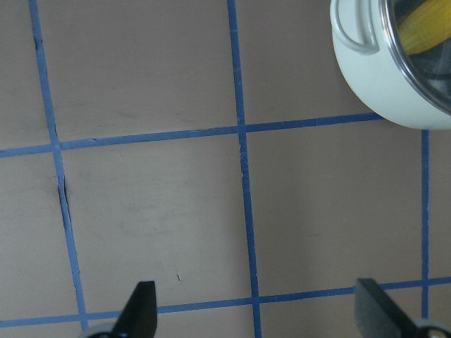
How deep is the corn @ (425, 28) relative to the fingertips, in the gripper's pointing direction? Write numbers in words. nineteen centimetres
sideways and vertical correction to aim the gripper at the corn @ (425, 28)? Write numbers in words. nineteen centimetres to the right, eighteen centimetres up
